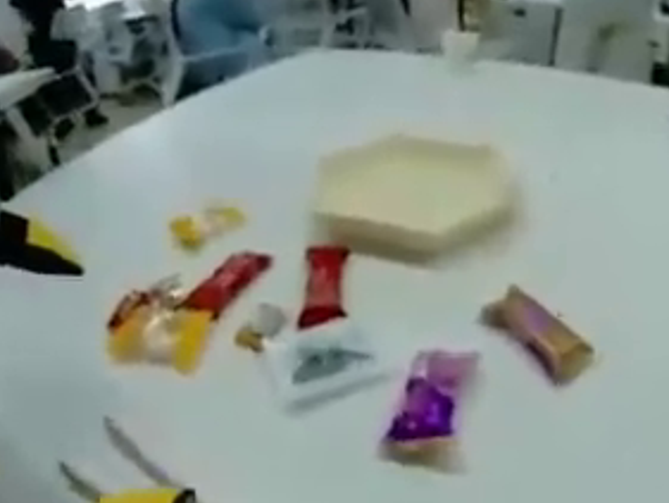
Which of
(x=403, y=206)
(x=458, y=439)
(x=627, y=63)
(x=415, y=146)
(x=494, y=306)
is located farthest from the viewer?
(x=627, y=63)

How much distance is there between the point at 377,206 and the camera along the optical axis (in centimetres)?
50.0

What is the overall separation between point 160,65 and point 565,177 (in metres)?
4.313

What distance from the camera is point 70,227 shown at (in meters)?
0.551

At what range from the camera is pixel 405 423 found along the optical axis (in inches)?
10.51

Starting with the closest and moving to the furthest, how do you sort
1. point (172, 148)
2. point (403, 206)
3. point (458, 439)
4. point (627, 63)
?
point (458, 439)
point (403, 206)
point (172, 148)
point (627, 63)

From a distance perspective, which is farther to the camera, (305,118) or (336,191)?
(305,118)

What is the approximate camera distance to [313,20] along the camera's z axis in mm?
2505

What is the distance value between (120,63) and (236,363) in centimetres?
464.3

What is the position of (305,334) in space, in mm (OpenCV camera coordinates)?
(-20, 56, 340)

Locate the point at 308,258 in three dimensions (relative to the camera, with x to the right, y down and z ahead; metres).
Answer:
(-0.022, 0.006, 0.424)

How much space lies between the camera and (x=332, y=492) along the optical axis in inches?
9.93

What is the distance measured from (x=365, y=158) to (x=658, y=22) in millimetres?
2598

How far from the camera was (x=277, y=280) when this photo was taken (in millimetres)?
419

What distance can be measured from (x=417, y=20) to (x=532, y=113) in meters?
1.740

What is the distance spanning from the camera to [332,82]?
0.961m

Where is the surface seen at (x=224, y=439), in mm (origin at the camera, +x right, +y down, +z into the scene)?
(-71, 112, 289)

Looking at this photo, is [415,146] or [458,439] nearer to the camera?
[458,439]

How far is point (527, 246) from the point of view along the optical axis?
42.2cm

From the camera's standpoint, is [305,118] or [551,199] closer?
[551,199]

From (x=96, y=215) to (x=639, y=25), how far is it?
8.341ft

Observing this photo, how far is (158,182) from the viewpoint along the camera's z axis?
2.049 ft

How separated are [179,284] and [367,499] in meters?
0.255
